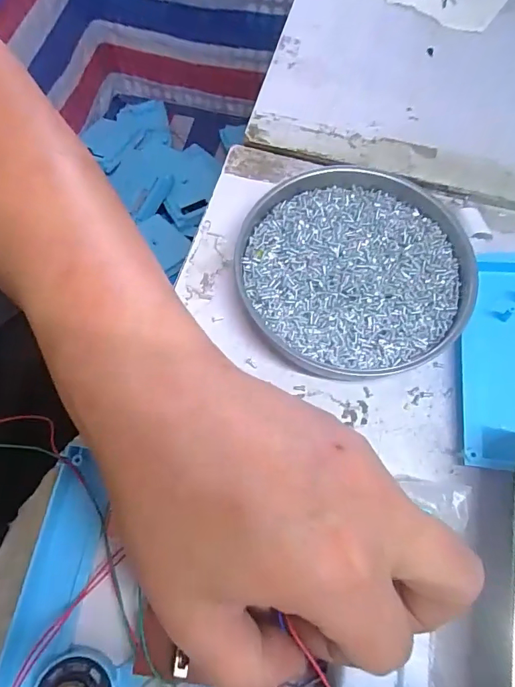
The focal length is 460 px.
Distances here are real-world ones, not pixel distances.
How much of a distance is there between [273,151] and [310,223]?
0.07m

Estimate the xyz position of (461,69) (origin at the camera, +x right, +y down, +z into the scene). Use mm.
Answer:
(156, -210, 353)

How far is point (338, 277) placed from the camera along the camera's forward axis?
0.28 m

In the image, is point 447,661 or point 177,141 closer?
point 447,661

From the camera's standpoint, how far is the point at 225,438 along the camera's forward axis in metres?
0.14

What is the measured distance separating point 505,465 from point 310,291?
0.14 metres

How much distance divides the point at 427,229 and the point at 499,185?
71 millimetres

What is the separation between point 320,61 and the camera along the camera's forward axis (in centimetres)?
35.4

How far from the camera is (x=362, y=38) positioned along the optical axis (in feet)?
1.19

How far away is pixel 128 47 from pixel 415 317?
3.696ft

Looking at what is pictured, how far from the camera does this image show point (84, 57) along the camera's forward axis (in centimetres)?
111.9

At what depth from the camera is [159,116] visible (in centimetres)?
116.9

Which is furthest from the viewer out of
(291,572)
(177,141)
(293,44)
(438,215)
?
(177,141)

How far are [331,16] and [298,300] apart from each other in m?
0.26

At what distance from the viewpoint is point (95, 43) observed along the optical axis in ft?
3.55

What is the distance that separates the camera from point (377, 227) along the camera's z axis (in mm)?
293

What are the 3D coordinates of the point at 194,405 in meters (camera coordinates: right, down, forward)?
(-0.020, 0.019, 0.145)

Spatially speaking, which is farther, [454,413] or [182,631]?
[454,413]

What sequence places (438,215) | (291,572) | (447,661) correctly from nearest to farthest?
(291,572), (447,661), (438,215)

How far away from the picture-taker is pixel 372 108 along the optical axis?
33.0 cm

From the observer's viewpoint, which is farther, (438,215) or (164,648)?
(438,215)

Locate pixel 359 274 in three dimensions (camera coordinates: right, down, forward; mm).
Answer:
(63, -42, 284)
